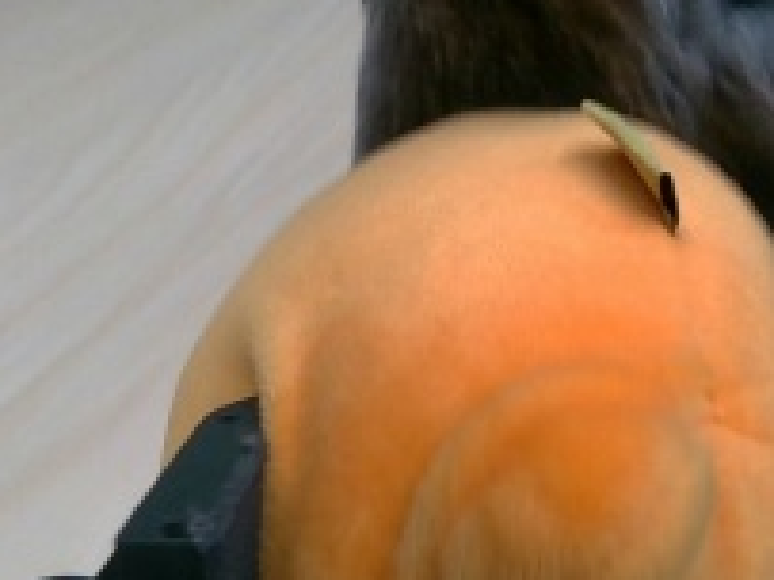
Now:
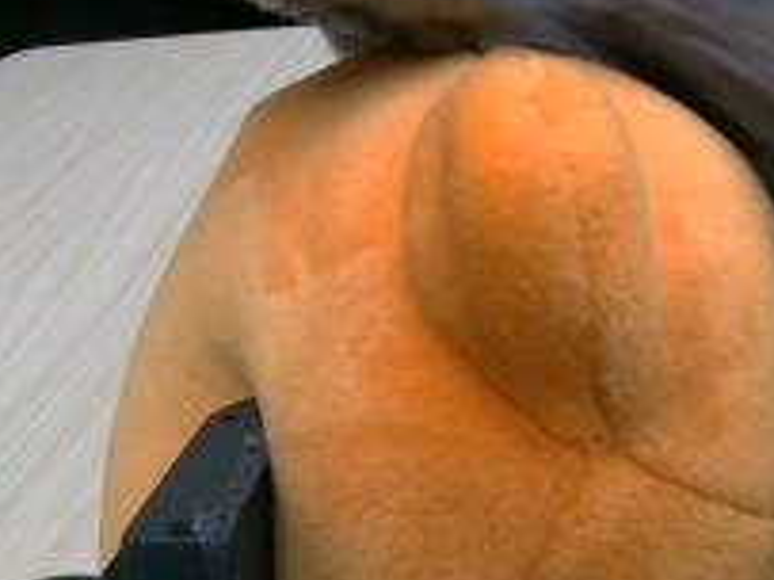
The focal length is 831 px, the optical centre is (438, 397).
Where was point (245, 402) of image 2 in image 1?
on the gripper
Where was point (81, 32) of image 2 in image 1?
out of view
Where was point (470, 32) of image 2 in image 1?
moved
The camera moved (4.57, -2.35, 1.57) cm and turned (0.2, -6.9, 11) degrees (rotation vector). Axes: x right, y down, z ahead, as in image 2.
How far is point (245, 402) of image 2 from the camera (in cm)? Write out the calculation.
Same point in image 1: it moves with the camera, so can't triangulate
Depth ~ 9.4 cm
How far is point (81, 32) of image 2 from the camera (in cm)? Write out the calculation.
Same point in image 1: out of view, so can't triangulate
Depth ~ 119.7 cm
